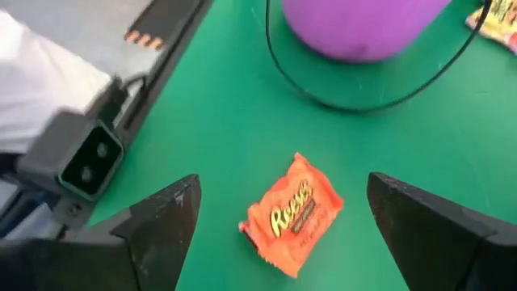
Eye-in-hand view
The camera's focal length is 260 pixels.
Estimate the orange packet at [293, 214]'s real width, not how big it looks in the image. I need it in cm.
Roughly 4.8 cm.
depth of the orange packet at [293, 214]
I need it in cm.
Roughly 17.9 cm.
Where along the depth axis is the yellow packet at [498, 29], counting from the camera? I need it in cm.
Roughly 31.6 cm.
